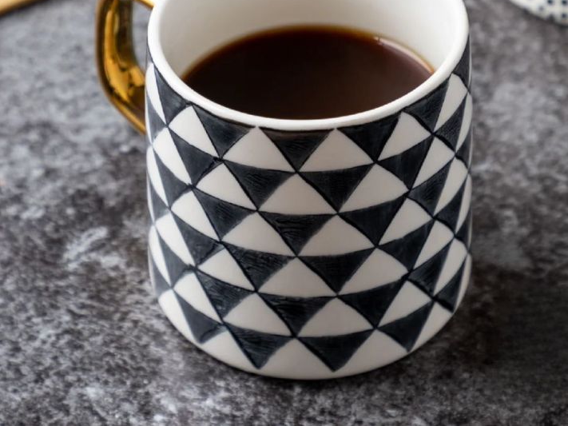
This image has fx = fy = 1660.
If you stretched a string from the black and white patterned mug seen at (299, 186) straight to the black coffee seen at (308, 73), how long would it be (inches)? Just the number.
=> 2.9
